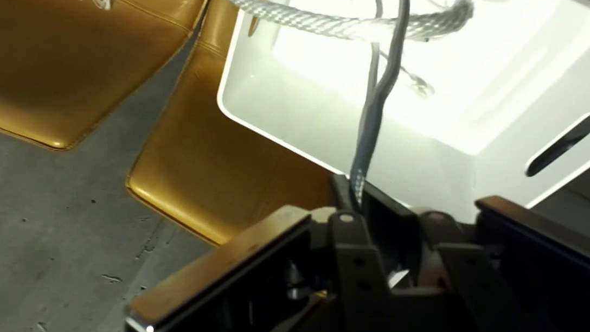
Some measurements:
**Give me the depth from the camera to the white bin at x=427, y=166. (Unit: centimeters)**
roughly 57.3cm

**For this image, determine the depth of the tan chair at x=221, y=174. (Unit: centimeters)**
roughly 54.3cm

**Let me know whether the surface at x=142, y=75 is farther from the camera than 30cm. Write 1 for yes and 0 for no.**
1

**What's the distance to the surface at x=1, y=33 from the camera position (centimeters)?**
roughly 51.5cm

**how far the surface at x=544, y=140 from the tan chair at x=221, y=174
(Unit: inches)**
roughly 15.8in

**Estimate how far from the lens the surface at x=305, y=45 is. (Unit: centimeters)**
roughly 57.9cm

